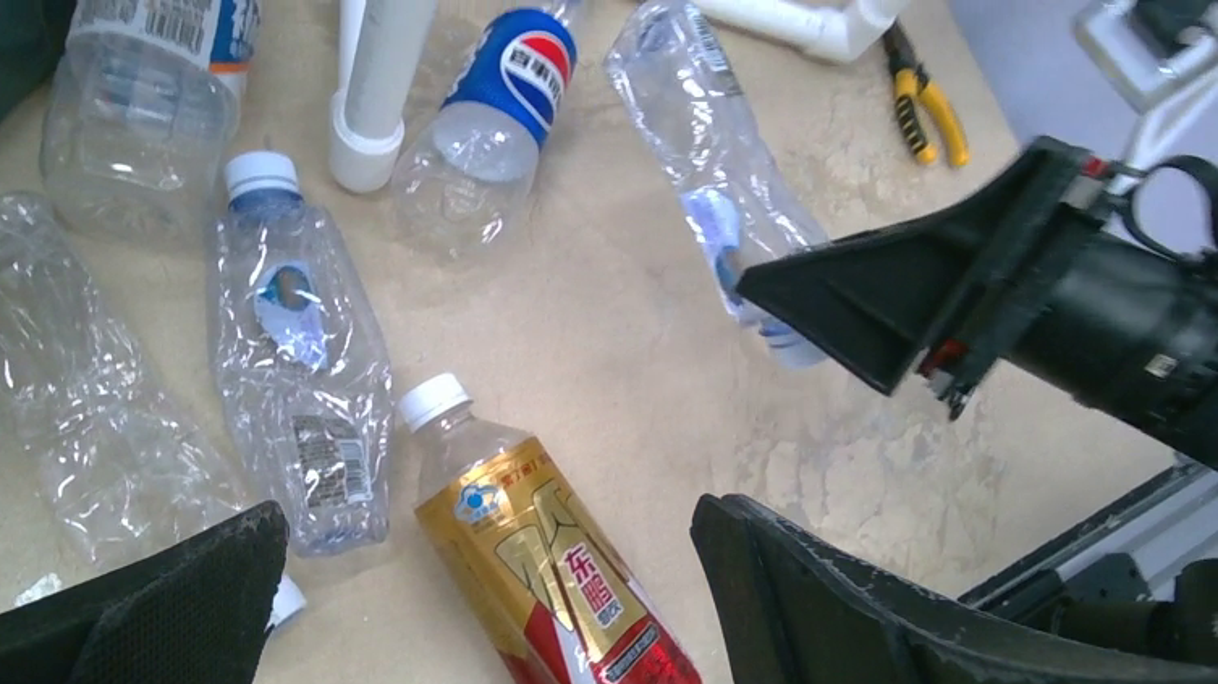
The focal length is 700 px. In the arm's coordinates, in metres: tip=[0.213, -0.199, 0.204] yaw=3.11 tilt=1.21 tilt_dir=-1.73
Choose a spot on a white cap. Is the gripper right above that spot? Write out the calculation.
White cap: pixel (439, 395)
Spot straight below the gripper: (376, 580)
Error right in the picture ≈ 0.015 m
Error up in the picture ≈ 0.075 m
Picture right, in the arm's axes = (cos(yaw), sin(yaw)) = (cos(3.11), sin(3.11)) = (-1.000, 0.032)
Picture up, in the arm's axes = (-sin(yaw), cos(yaw)) = (-0.032, -1.000)
Move = error right × picture right + error up × picture up = 0.015 × (-1.000, 0.032) + 0.075 × (-0.032, -1.000) = (-0.017, -0.075) m
New position = tip + move = (0.213, -0.199) + (-0.017, -0.075) = (0.196, -0.274) m
Length of the move = √((-0.017)² + (-0.075)²) = 0.077 m
Lined up (within 0.02 m)? 0.077 ≥ 0.02, so no
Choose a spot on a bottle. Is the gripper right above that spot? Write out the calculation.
Bottle: pixel (600, 670)
Spot straight below the gripper: (376, 580)
Error right in the picture ≈ 0.082 m
Error up in the picture ≈ -0.037 m
Picture right, in the arm's axes = (cos(yaw), sin(yaw)) = (cos(3.11), sin(3.11)) = (-1.000, 0.032)
Picture up, in the arm's axes = (-sin(yaw), cos(yaw)) = (-0.032, -1.000)
Move = error right × picture right + error up × picture up = 0.082 × (-1.000, 0.032) + (-0.037) × (-0.032, -1.000) = (-0.081, 0.040) m
New position = tip + move = (0.213, -0.199) + (-0.081, 0.040) = (0.132, -0.159) m
Length of the move = √((-0.081)² + 0.040²) = 0.090 m
Lined up (within 0.02 m)? 0.090 ≥ 0.02, so no
